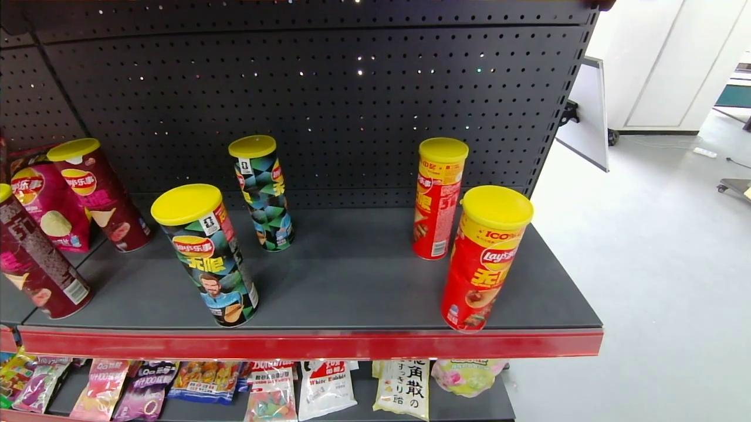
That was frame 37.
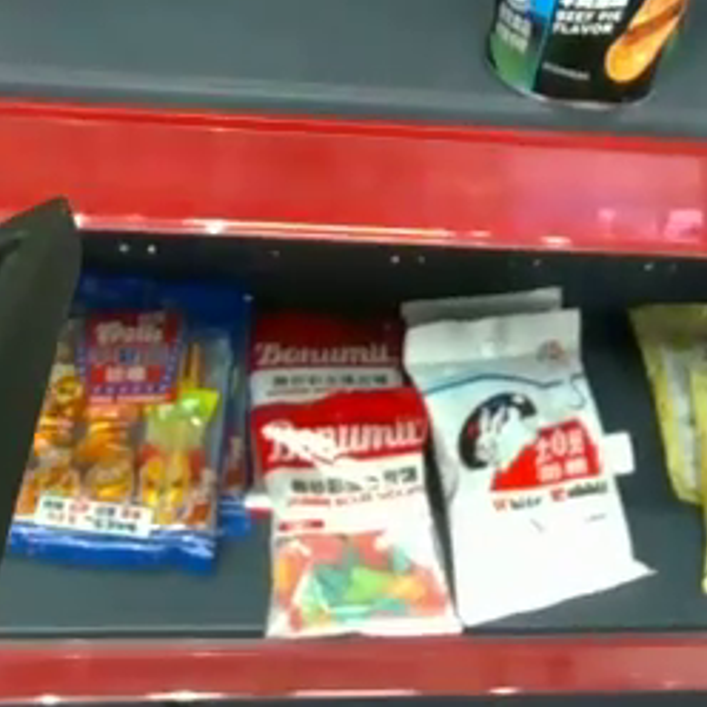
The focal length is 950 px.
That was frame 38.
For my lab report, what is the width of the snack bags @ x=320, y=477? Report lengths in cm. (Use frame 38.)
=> 10.4
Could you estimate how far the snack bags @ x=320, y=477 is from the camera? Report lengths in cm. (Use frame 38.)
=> 63.2
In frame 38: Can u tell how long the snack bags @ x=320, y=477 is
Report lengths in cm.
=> 16.1
